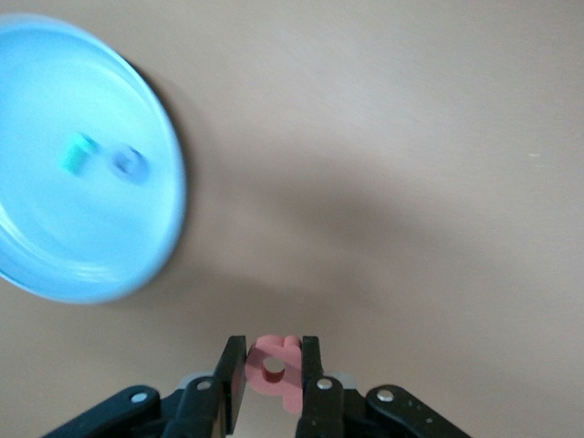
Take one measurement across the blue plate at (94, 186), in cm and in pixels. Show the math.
True span ~ 18.9 cm
Edge pixels: (93, 36), (93, 302)
Span in the image = 302 - 36 = 266 px
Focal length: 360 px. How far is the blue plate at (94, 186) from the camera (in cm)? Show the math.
Depth = focal length * true span / span in the image = 360 * 18.9 / 266 = 25.6 cm
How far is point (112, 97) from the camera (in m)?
0.252
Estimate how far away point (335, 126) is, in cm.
24.4
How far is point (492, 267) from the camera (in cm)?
25.1
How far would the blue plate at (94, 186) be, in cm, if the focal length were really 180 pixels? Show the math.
Depth = focal length * true span / span in the image = 180 * 18.9 / 266 = 12.8 cm
